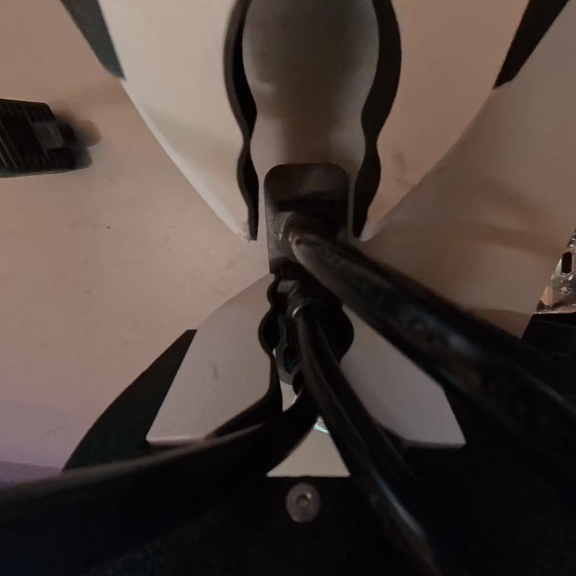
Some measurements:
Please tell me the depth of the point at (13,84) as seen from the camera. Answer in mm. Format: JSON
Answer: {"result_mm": 150}
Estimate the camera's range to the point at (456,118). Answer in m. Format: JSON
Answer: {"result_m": 0.068}
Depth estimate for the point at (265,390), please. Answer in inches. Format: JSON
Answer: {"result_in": 2.9}
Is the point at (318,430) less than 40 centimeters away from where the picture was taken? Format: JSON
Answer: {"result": true}
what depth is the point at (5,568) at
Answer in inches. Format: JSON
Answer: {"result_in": 1.4}
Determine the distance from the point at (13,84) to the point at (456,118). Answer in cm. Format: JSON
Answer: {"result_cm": 19.3}
